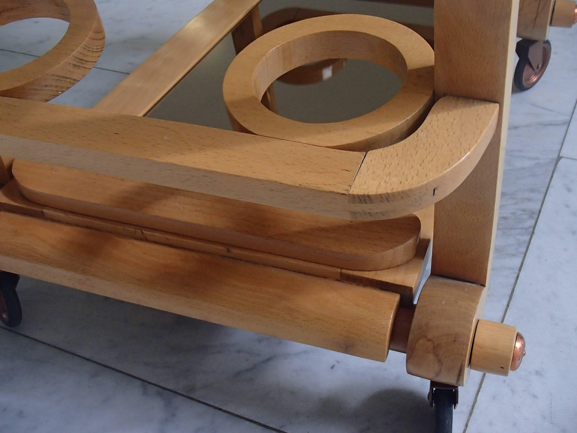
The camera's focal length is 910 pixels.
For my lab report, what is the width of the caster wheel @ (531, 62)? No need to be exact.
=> roughly 2 centimeters
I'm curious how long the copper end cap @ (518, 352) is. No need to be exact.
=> roughly 2 centimeters
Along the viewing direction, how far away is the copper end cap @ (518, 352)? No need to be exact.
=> roughly 47 centimeters
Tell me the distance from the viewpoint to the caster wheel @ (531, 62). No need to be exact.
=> roughly 72 centimeters
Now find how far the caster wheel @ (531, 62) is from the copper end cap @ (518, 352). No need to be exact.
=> roughly 32 centimeters
